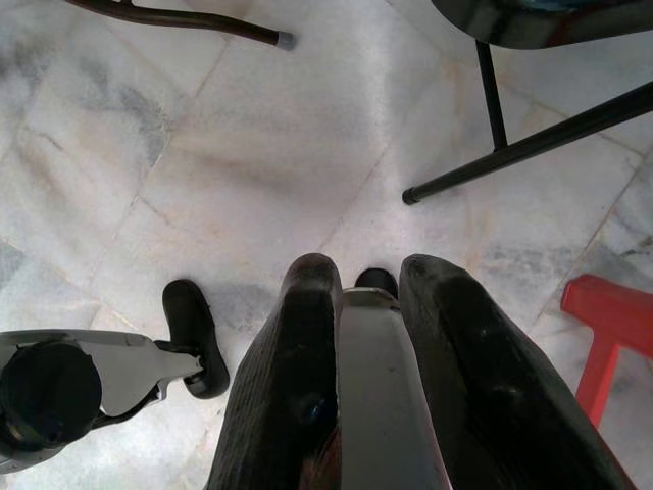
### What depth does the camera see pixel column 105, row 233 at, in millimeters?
It's 711 millimeters away.

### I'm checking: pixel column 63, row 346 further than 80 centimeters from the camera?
no

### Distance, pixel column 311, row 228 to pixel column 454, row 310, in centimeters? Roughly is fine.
Best guess: 59 centimeters.

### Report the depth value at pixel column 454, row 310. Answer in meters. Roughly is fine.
I'd estimate 0.07 meters.

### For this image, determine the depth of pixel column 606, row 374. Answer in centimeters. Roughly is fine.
Roughly 49 centimeters from the viewpoint.

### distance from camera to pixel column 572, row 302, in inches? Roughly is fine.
It's about 23 inches away.

